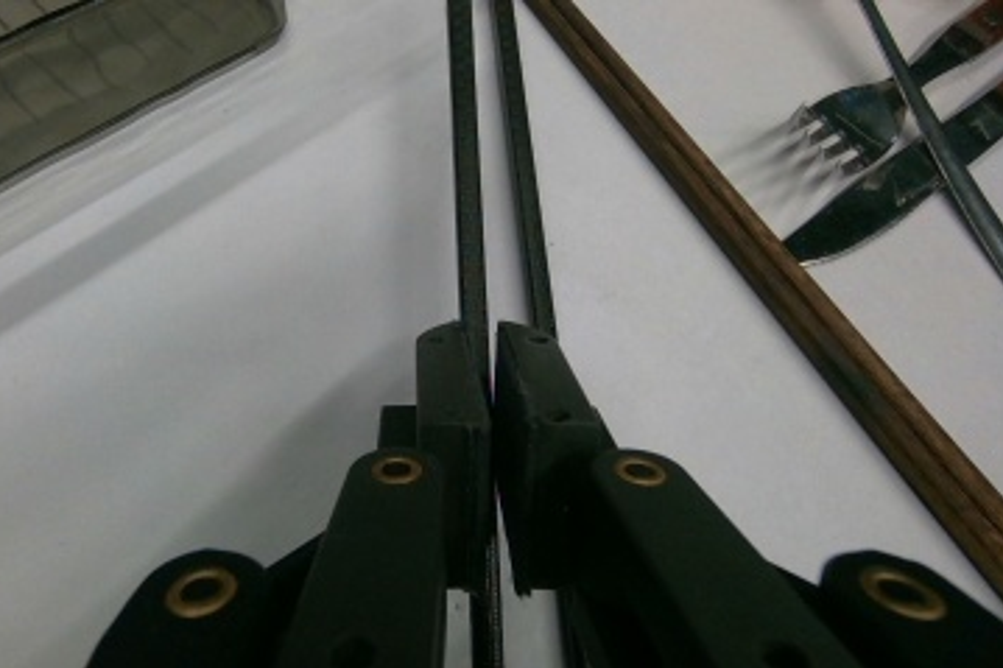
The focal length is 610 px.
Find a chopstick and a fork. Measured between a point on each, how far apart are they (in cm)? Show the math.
Chopstick: at (956, 490), depth: about 13.1 cm
Fork: at (847, 124), depth: about 17.8 cm
Offset in the image plane: about 9.7 cm
Depth offset = 17.8 - 13.1 = 4.7 cm
Straight-line distance = sqrt(offset in the image plane^2 + depth offset^2) = sqrt(9.7^2 + 4.7^2) = 10.8 cm
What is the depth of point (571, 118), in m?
0.170
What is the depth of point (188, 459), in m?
0.121
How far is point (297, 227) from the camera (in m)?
0.145
